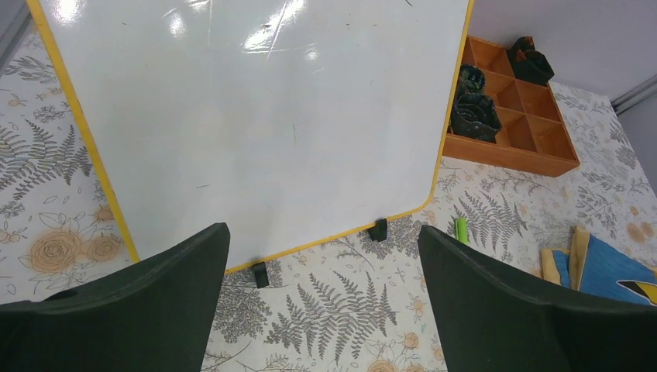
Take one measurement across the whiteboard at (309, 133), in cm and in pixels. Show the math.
Real size ≈ 33.7 cm
Endpoints: (91, 133), (442, 133)
Apparent size = 442 − 91 = 351 px
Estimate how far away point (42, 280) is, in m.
0.310
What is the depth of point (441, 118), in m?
0.377
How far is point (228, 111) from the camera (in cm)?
26.2
